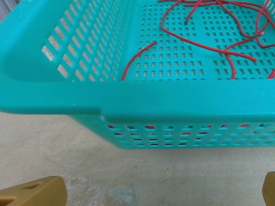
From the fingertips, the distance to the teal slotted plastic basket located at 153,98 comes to 4.8 cm.
